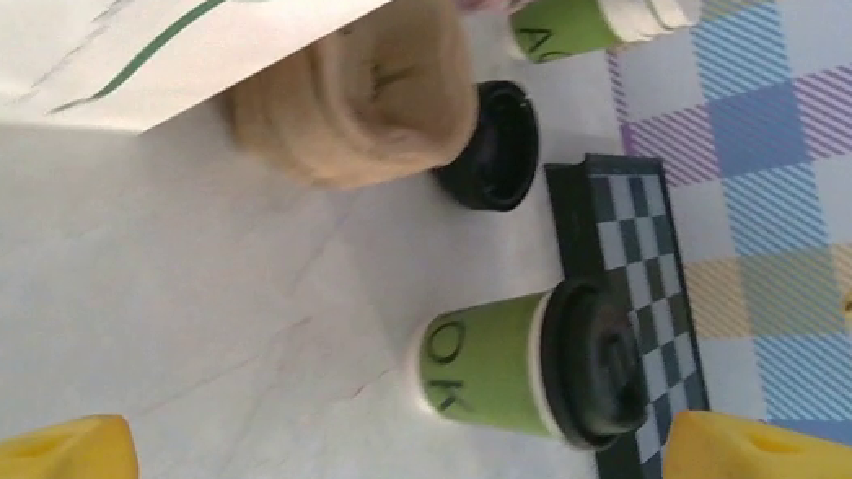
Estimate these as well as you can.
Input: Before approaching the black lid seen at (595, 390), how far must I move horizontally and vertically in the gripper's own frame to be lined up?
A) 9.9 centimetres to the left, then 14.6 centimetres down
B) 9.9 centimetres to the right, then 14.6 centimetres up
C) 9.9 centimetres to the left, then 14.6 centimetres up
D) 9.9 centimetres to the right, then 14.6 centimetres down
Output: D) 9.9 centimetres to the right, then 14.6 centimetres down
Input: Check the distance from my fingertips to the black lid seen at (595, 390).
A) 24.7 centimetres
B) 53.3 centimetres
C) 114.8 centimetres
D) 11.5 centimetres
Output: A) 24.7 centimetres
